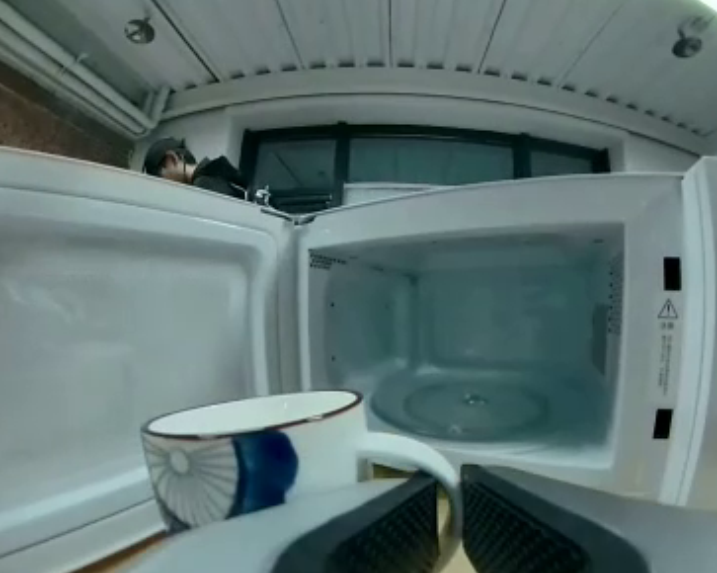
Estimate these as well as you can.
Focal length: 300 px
I need the actual distance from the cup located at [228, 469] to the spot at [449, 198], not the on-screen one. [meters] No need to be exact. Use a full sentence. -> The distance from the cup located at [228, 469] to the spot at [449, 198] is 0.22 m.
What is the depth value of the cup located at [228, 469]? [meters] No need to be exact. Use a full sentence. -> The camera depth at the cup located at [228, 469] is 0.08 m.
What depth does the camera see the spot at [176, 275] at? [meters] No need to be exact. Use a full sentence. -> The camera is separated from the spot at [176, 275] by 0.20 m.
